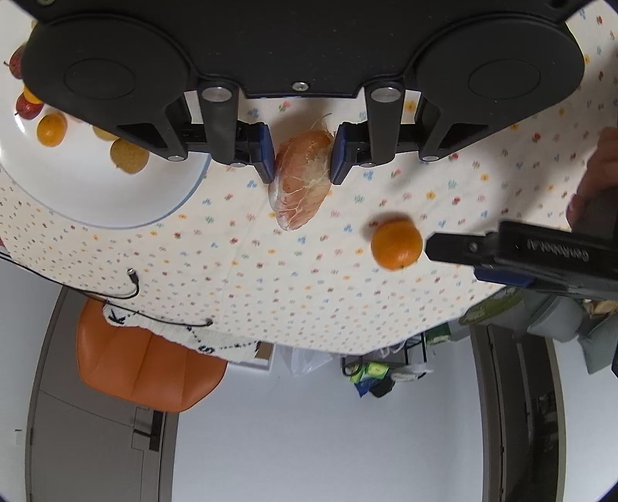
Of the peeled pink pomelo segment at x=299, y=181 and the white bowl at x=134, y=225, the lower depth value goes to the peeled pink pomelo segment.
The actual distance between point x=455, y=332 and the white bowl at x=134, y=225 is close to 288 cm.
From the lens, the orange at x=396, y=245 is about 21 cm away.
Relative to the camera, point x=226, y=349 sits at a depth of 78 cm.
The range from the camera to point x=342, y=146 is 10 cm.
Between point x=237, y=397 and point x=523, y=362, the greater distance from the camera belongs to point x=523, y=362.
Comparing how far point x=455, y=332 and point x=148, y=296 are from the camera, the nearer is point x=148, y=296.
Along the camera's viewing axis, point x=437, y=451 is 172 cm out.
